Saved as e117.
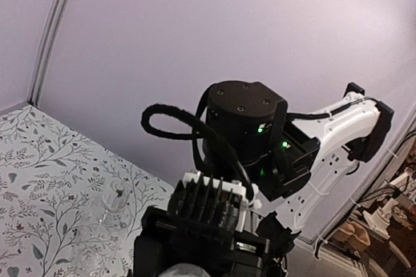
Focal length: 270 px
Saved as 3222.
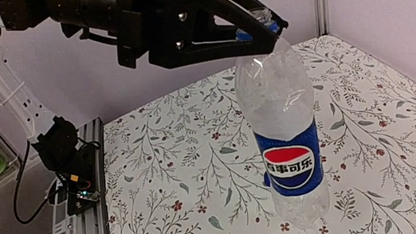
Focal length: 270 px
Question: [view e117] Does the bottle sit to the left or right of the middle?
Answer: Left

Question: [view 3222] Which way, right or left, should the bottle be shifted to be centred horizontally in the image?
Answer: Left

